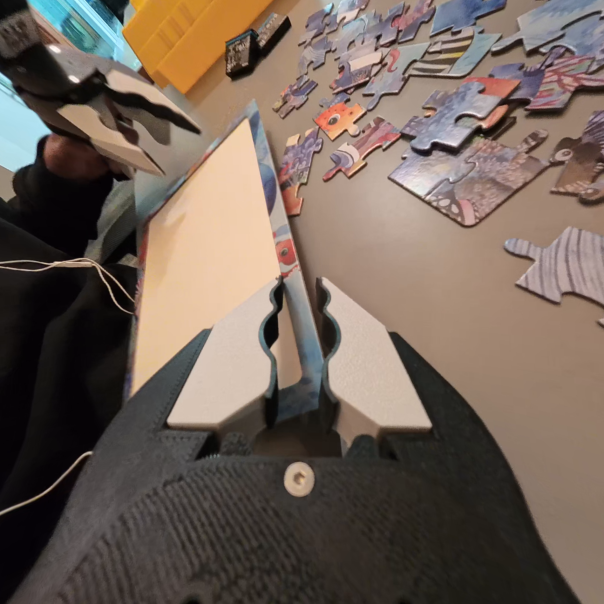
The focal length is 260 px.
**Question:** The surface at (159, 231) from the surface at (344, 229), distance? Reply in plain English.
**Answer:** I get 23.0cm.

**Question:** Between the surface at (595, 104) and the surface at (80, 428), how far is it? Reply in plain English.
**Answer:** It's about 43.1cm.

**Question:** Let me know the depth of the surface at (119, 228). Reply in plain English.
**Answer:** Close to 47.5cm.

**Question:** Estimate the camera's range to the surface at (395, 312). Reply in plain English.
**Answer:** 14.3cm, roughly.

